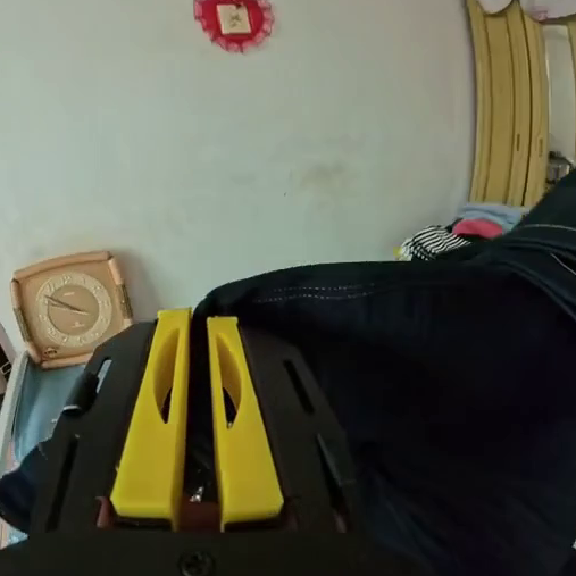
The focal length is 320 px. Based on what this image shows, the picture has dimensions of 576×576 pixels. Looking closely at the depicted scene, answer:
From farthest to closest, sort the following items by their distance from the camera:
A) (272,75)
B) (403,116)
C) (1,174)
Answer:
(403,116) → (272,75) → (1,174)

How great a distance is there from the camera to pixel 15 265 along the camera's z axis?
2.426 ft

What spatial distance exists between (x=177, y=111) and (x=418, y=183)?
1.102 m

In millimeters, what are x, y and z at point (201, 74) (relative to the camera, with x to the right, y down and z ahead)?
(-217, -652, 833)

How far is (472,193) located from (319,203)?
1030mm

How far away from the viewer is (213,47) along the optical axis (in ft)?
2.672

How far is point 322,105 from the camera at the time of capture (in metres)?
1.071

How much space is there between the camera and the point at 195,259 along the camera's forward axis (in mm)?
1059

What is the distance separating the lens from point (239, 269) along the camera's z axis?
1160 mm

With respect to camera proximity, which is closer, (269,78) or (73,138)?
(73,138)

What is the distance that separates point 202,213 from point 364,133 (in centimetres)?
71.6

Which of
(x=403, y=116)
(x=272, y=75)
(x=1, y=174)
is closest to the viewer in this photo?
(x=1, y=174)

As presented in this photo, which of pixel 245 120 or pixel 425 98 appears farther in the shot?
pixel 425 98

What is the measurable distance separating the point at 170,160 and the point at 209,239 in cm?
29.0

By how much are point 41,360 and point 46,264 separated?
31.9 cm

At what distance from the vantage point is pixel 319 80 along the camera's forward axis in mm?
1027

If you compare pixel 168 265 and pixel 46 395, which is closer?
pixel 46 395

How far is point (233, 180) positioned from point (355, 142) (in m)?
0.521

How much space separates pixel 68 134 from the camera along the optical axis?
0.704 meters

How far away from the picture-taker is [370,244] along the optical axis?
4.732 ft

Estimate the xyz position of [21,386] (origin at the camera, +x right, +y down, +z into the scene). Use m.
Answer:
(-0.754, 0.277, 0.667)

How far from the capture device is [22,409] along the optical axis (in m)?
0.638

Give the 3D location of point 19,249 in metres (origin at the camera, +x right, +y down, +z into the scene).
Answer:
(-0.791, -0.143, 0.733)
